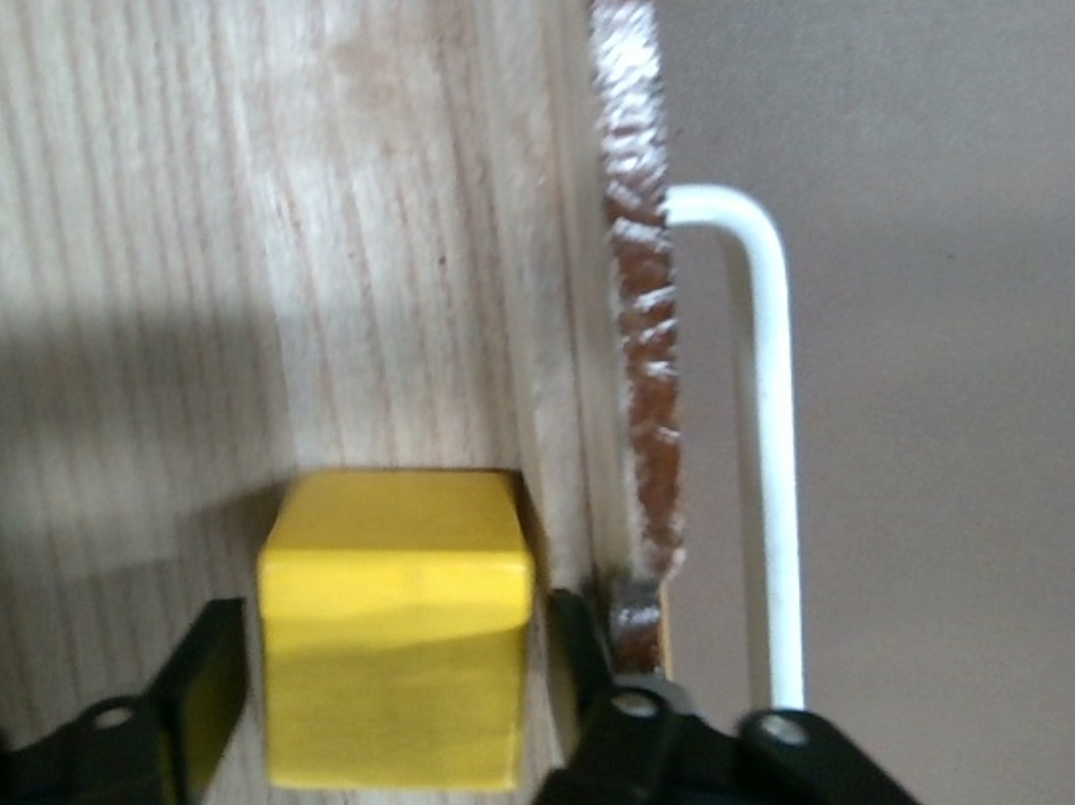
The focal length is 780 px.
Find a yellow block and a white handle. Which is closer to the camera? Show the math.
Yellow block: at (396, 626), depth ≈ 13.9 cm
White handle: at (764, 448), depth ≈ 16.3 cm
Depths: 13.9 < 16.3
Closer to the camera: yellow block
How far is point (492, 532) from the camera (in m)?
0.147
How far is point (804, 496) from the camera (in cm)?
30.6
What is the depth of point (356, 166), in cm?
17.6
